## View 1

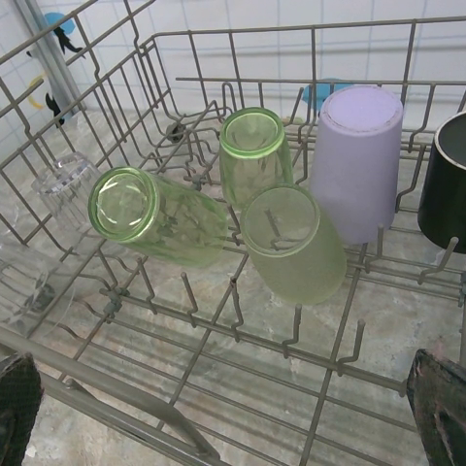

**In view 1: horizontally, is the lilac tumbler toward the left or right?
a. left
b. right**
b. right

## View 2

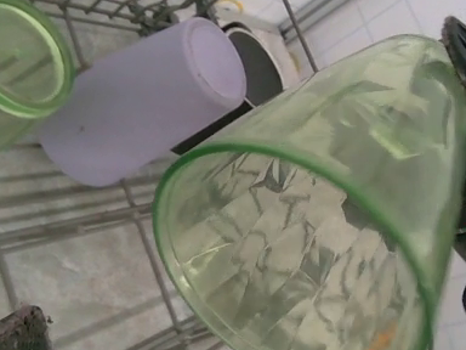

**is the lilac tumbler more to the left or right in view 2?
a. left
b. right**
a. left

